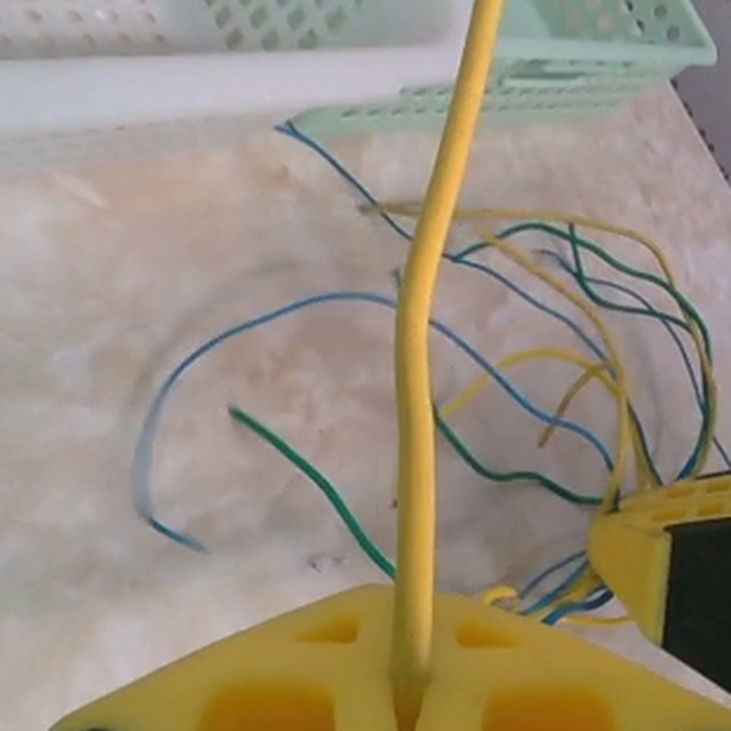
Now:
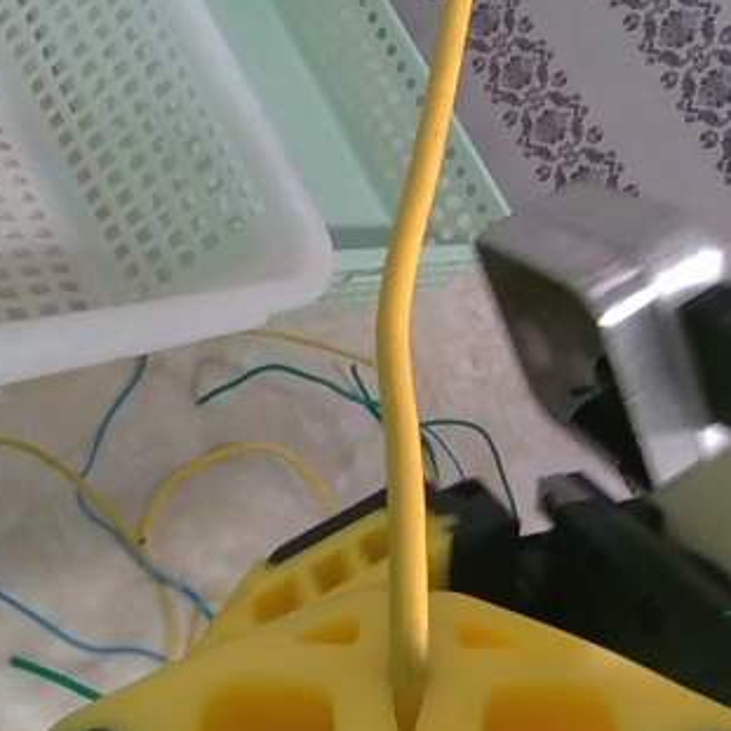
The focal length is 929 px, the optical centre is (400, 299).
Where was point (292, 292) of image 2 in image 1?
[435, 65]
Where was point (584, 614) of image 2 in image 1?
moved
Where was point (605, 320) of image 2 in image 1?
moved
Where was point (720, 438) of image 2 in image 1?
moved
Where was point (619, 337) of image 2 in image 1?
moved
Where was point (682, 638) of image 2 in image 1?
moved
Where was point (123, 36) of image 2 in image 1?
out of view
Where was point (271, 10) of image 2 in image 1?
out of view
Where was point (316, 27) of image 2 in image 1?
out of view
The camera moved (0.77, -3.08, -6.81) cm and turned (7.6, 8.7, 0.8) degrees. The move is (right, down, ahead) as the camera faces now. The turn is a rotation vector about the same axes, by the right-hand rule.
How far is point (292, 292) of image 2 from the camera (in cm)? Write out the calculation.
In image 1: (435, 65)
Lens distortion: small
With the camera's turn undone = (435, 65) rotated by (-7.6, -8.7, -0.8) degrees = (292, 192)
Shift in y = 192 − 292 = -100 px
Pixels from centre = 192 − 299 = -107 px
Depth = (focal length × move down − pixels from centre × move ahead) ÷ shift = (929 × (-3.08) − (-107) × (-6.81)) ÷ (-100) = (-2861.32 − 728.67) ÷ (-100) = -3589.99 ÷ (-100) = 35.9 cm
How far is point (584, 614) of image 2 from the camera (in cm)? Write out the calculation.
In image 1: it moved, so can't triangulate
Depth by eye ≈ 17.7 cm
